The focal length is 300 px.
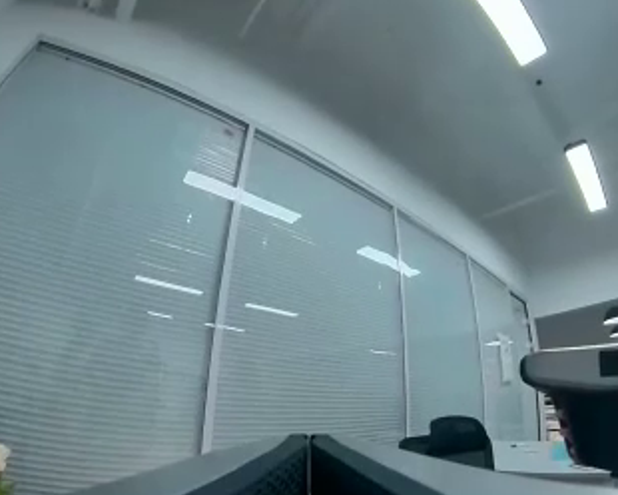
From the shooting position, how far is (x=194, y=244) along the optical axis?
1110 millimetres

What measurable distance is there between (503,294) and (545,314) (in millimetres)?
1366

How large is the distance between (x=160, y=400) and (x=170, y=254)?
50.8 centimetres

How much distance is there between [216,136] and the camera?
137.3cm

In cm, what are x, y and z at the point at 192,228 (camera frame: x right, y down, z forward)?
(-45.0, -8.0, 113.1)

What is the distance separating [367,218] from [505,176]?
231.2cm

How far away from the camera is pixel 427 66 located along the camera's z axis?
2.335 metres

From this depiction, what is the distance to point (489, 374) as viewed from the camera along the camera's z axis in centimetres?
223.7

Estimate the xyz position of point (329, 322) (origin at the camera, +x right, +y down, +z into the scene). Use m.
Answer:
(0.098, 0.346, 1.362)

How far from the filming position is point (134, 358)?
0.832 metres

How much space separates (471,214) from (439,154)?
792 millimetres

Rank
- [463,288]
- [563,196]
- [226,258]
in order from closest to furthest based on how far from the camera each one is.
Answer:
[226,258] → [463,288] → [563,196]

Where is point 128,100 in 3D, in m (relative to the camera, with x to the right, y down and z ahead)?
(-0.767, -0.654, 1.154)

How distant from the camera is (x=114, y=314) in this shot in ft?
2.780

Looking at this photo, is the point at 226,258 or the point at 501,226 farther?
the point at 501,226

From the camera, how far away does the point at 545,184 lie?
10.200 feet

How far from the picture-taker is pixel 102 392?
73.4cm

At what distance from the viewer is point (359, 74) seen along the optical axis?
2392 mm

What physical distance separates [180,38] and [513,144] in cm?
312.4

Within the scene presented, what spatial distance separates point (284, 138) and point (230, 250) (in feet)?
2.453

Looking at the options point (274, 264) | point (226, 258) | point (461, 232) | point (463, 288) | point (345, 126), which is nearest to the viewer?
point (226, 258)

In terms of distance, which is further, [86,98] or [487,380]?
[487,380]

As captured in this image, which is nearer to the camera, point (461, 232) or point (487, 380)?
point (487, 380)
